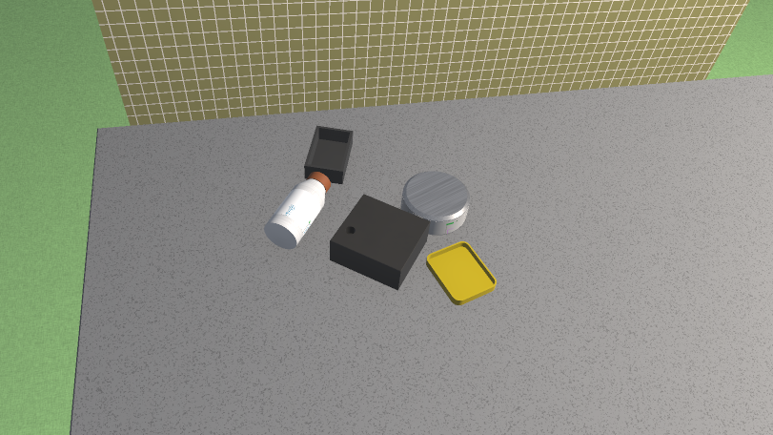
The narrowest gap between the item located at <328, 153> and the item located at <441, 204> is 8 cm.
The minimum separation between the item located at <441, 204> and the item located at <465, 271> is 2 cm.
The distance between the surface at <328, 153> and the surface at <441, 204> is 19 cm.
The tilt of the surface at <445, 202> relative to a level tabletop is 0 degrees.
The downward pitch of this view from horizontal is 49 degrees.
